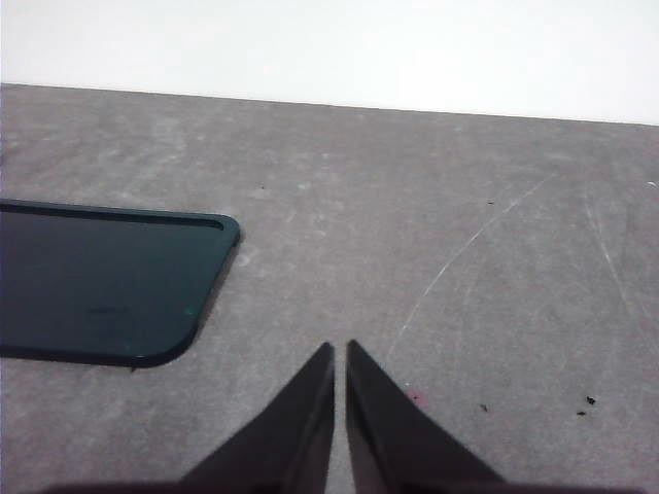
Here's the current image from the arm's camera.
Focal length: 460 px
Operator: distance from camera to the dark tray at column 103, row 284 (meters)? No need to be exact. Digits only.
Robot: 0.32
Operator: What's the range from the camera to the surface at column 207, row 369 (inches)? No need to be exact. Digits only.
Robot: 10
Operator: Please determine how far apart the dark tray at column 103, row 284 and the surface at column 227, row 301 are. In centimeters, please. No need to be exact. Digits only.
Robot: 9
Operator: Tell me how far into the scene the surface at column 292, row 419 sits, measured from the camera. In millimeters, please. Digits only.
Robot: 83
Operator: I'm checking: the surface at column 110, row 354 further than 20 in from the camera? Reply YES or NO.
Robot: NO
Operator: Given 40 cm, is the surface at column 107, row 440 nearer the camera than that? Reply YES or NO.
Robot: YES
